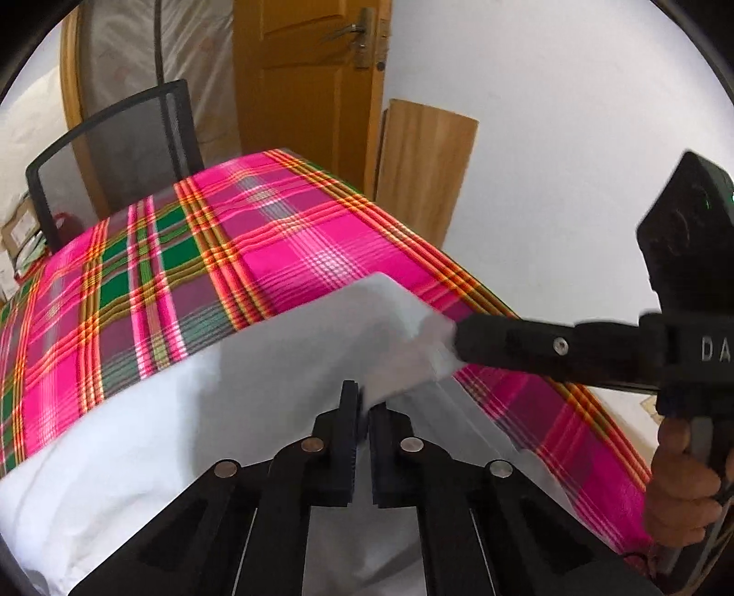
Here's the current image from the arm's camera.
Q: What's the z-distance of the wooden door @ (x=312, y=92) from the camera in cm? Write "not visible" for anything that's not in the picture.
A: 66.5
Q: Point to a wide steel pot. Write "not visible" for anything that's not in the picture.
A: not visible
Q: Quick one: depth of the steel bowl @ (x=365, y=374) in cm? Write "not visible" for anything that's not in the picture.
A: not visible
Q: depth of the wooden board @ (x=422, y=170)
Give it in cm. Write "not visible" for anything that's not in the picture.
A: 81.0
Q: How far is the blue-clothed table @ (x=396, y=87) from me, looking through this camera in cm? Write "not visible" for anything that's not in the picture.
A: not visible
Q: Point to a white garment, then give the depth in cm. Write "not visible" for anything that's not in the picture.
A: (x=220, y=413), 12.7 cm
